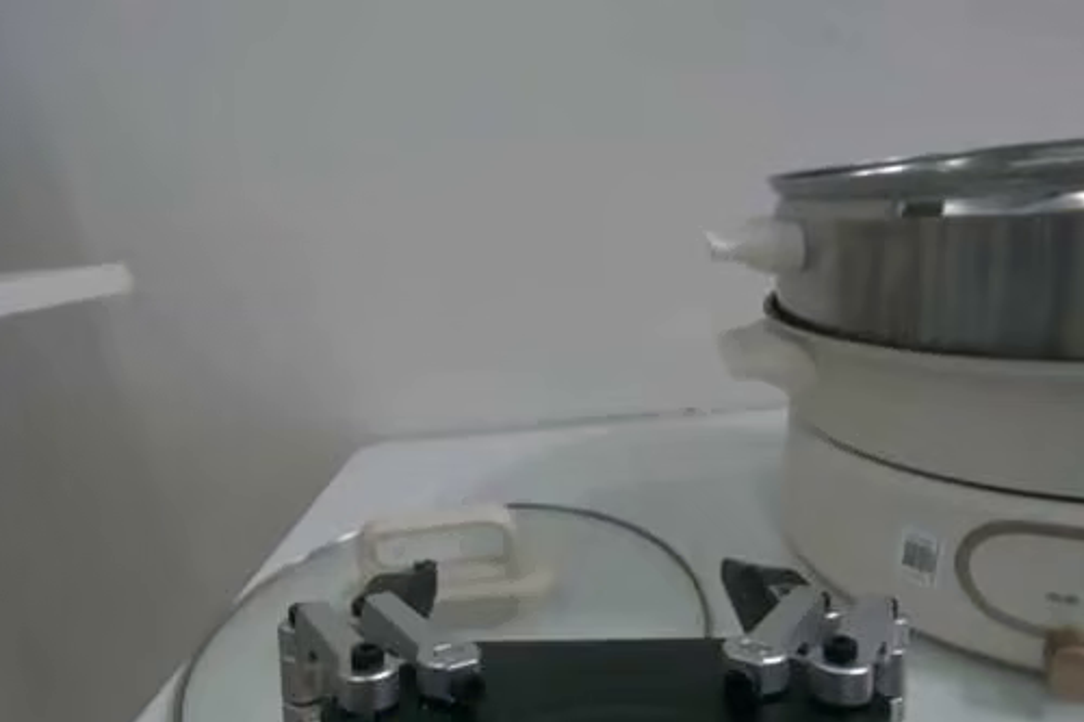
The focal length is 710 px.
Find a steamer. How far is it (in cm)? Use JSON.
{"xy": [1026, 415], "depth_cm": 28.0}
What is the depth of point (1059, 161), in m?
0.250
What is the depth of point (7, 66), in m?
0.640
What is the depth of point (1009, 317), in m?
0.272
